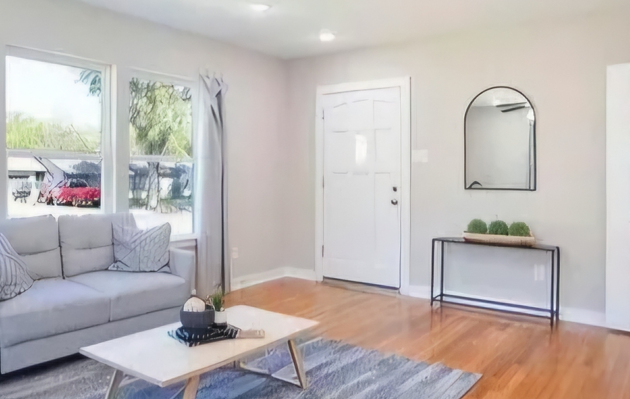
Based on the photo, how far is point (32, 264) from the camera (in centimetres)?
337

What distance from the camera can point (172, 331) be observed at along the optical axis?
2.63m

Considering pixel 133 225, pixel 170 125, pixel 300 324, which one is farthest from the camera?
pixel 170 125

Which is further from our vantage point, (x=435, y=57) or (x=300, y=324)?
(x=435, y=57)

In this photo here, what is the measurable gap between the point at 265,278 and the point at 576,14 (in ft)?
12.5

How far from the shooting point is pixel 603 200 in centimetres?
428

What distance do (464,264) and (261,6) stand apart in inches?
114

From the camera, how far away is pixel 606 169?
13.7 ft

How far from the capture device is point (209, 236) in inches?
190

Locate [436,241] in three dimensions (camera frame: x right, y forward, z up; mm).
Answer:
(1123, 5031, -388)

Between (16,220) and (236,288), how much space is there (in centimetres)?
236

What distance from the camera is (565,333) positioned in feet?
13.5

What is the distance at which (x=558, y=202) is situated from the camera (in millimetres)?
4474

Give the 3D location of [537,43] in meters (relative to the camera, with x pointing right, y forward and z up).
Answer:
(1.87, 4.48, 1.33)

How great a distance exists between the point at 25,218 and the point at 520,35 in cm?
419

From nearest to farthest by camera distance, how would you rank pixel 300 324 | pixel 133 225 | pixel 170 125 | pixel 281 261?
pixel 300 324 → pixel 133 225 → pixel 170 125 → pixel 281 261

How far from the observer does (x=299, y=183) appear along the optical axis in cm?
591

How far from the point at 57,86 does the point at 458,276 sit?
3.81 meters

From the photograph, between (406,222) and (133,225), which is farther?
(406,222)

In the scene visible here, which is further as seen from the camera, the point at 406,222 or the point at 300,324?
the point at 406,222

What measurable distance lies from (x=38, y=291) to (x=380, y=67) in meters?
3.72

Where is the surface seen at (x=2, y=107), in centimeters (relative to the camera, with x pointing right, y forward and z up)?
(-216, 344, 63)

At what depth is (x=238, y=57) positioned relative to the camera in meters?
5.32
